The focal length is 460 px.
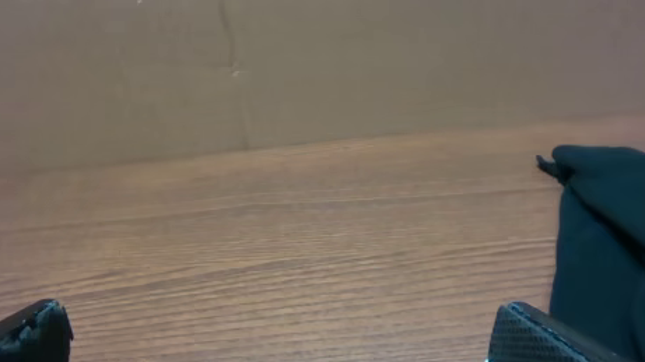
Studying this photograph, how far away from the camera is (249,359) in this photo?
0.32 metres

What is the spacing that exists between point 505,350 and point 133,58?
1.903 ft

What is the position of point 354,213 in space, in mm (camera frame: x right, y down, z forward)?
(32, 32, 473)

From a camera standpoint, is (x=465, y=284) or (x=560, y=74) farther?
(x=560, y=74)

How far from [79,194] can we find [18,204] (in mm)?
80

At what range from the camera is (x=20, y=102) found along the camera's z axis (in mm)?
588

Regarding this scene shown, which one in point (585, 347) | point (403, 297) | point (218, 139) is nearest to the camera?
point (585, 347)

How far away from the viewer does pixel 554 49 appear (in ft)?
1.92

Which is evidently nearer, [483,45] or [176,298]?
[176,298]

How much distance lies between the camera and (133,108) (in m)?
0.60

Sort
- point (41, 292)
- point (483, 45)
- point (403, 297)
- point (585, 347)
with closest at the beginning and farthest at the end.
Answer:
point (585, 347)
point (403, 297)
point (41, 292)
point (483, 45)

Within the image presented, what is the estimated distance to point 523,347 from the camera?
8.9 centimetres

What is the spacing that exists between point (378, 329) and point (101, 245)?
0.30 m

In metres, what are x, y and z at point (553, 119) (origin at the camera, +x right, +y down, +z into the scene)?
(0.305, -0.083, 0.628)

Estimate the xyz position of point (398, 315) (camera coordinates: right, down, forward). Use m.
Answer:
(0.055, 0.099, 0.348)

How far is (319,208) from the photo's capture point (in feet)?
1.60

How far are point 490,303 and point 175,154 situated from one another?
45.7cm

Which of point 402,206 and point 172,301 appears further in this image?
point 402,206

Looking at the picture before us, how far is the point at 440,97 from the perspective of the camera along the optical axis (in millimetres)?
606

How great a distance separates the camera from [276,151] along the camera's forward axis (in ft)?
2.05

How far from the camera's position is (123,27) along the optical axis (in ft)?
1.78

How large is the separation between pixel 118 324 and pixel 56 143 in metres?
0.38

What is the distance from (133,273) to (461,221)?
0.31 metres
